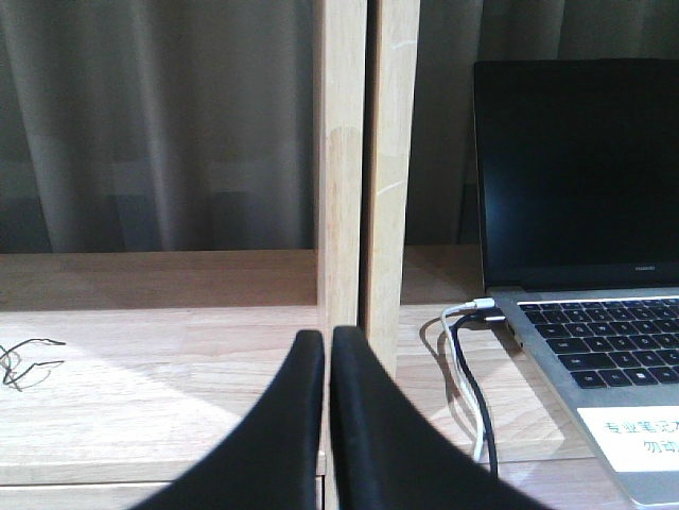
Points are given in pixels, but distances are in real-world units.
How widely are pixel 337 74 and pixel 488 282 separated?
313 millimetres

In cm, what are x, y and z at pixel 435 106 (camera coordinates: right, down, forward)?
(12.7, -14.9, 61.6)

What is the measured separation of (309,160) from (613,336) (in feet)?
1.222

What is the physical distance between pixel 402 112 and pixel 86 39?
18.41 inches

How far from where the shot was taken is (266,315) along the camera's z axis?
1.544 feet

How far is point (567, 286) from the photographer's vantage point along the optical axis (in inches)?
19.32

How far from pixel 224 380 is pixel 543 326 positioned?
0.256 m

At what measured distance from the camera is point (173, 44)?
58.8cm

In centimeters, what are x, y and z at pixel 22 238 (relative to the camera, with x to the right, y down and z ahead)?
(-37.5, 0.5, 65.5)

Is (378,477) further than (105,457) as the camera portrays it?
No

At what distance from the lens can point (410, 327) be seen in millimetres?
453

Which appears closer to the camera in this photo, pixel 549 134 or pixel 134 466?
pixel 134 466

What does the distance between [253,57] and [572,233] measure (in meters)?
0.388

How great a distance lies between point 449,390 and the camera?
37.8cm

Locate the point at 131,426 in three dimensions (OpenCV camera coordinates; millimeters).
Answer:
(-127, 124, 343)

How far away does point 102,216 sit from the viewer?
649 mm

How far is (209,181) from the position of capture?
648mm

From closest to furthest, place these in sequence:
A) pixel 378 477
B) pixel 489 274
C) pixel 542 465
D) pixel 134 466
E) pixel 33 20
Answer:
1. pixel 378 477
2. pixel 134 466
3. pixel 542 465
4. pixel 489 274
5. pixel 33 20

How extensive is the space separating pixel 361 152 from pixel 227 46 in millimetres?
407

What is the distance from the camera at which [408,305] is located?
0.489 m

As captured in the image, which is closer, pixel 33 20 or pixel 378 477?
pixel 378 477

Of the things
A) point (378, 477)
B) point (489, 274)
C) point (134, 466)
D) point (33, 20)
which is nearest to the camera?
point (378, 477)

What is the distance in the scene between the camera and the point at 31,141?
0.602 m
